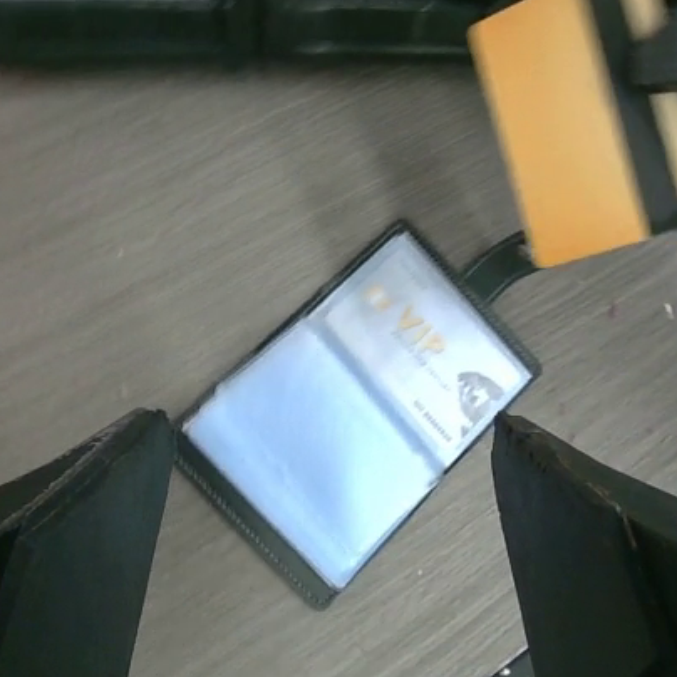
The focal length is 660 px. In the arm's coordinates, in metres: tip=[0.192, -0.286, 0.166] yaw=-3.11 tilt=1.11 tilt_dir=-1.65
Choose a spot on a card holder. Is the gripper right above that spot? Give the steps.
Card holder: at (327, 436)
Where the gripper would land: (264, 465)
Error right in the image ≈ 0.027 m
Error up in the image ≈ 0.013 m
Image right, in the arm's axes = (cos(yaw), sin(yaw)) = (cos(-3.11), sin(-3.11)) = (-1.000, -0.032)
Image up, in the arm's axes = (-sin(yaw), cos(yaw)) = (0.032, -1.000)
Move = error right · image right + error up · image up = 0.027 · (-1.000, -0.032) + 0.013 · (0.032, -1.000) = (-0.027, -0.014) m
New position = tip + move = (0.192, -0.286) + (-0.027, -0.014) = (0.165, -0.300) m
Distance to move = √((-0.027)² + (-0.014)²) = 0.030 m
Lined up (within 0.02 m)? 0.030 ≥ 0.02, so no
